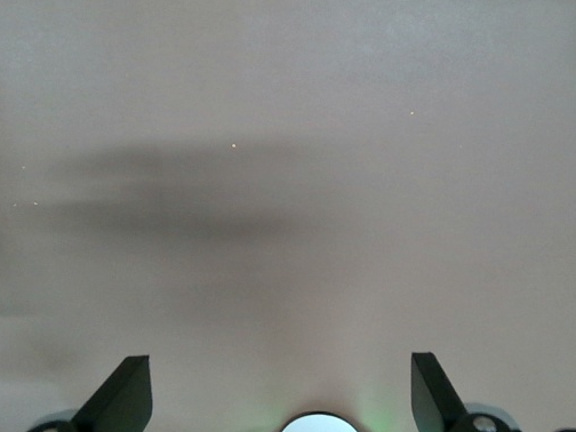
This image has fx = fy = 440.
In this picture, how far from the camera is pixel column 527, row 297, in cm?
64

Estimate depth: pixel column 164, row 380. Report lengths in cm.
75

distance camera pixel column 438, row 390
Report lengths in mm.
123

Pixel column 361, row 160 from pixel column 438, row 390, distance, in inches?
20

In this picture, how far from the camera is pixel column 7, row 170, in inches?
26

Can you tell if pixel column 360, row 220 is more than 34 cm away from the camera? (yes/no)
yes

